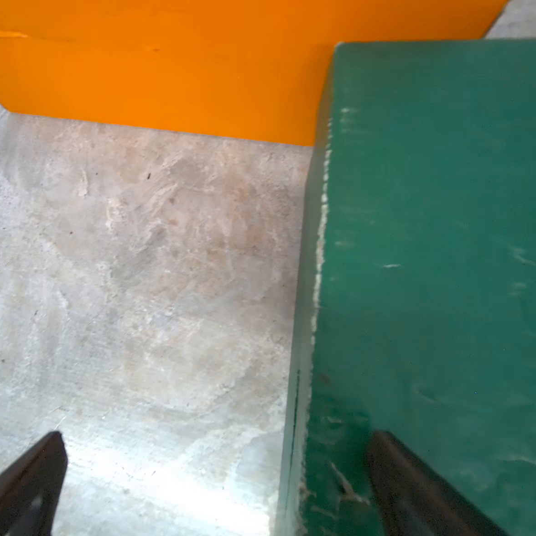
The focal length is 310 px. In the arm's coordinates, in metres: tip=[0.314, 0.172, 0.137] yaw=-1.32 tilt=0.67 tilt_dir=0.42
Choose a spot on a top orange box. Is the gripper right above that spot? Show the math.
Top orange box: pixel (212, 67)
Going straight down, the gripper lands at: (250, 388)
Offset right in the image: about -0.015 m
Offset up in the image: about 0.177 m
Image right, in the arm's axes = (cos(yaw), sin(yaw)) = (cos(-1.32), sin(-1.32)) = (0.248, -0.969)
Image up, in the arm's axes = (-sin(yaw), cos(yaw)) = (0.969, 0.248)
Move = offset right * image right + offset up * image up = -0.015 * (0.248, -0.969) + 0.177 * (0.969, 0.248) = (0.168, 0.058) m
Goal = tip + move = (0.314, 0.172) + (0.168, 0.058) = (0.482, 0.230) m
Distance to move = sqrt(0.168^2 + 0.058^2) = 0.178 m
Lined up (within 0.02 m)? 0.178 >= 0.02, so no
